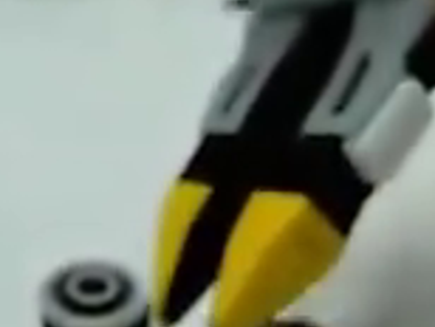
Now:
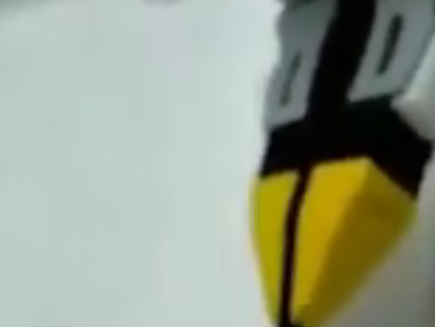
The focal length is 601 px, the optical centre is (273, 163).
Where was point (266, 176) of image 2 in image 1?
moved
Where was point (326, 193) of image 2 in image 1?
moved
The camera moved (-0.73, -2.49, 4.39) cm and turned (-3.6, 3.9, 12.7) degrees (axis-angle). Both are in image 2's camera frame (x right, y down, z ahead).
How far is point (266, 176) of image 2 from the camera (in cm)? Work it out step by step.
Same point in image 1: it moved, so can't triangulate
Depth ≈ 19.5 cm
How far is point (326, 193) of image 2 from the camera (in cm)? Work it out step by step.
Same point in image 1: it moved, so can't triangulate
Depth ≈ 16.7 cm
